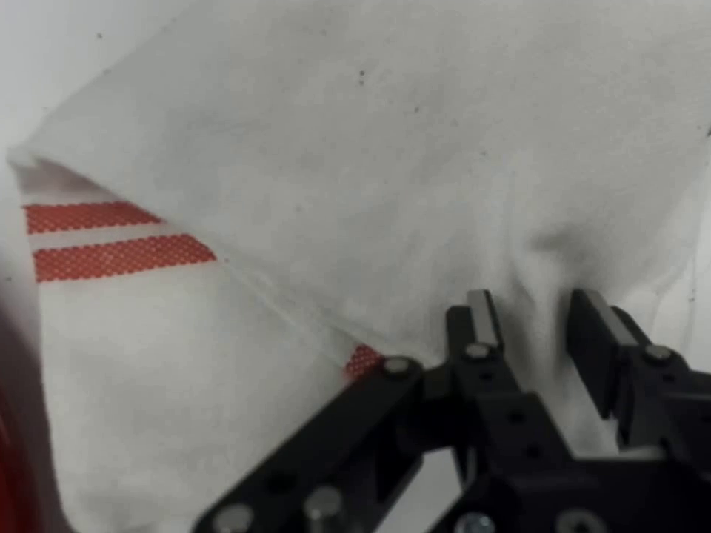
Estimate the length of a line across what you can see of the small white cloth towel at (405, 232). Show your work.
True size ~ 20.3 cm
Opposite edges: (40, 284), (703, 190)
Size in the image = sqrt((703 - 40)**2 + (284 - 190)**2) = 670 px
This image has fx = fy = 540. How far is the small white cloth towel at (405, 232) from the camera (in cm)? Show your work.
Distance = focal length * true size / size in the image = 540 * 20.3 / 670 = 16.4 cm
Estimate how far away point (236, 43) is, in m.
0.16
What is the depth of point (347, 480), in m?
0.09
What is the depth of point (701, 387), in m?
0.12
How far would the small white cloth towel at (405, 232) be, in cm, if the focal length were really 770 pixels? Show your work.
Distance = focal length * true size / size in the image = 770 * 20.3 / 670 = 23.3 cm
